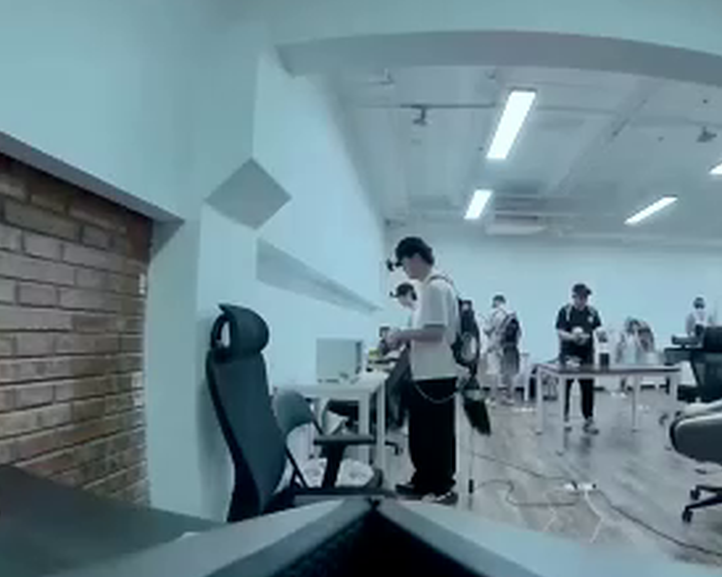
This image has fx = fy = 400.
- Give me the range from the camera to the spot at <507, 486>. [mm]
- around 2369 millimetres
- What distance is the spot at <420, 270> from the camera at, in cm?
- around 248.2 centimetres
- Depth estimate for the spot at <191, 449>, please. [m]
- around 1.118 metres
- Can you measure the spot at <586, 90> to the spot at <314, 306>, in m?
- around 2.776 metres
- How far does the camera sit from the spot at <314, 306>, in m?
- around 3.140 metres
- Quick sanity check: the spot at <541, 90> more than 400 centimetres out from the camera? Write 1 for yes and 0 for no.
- 0
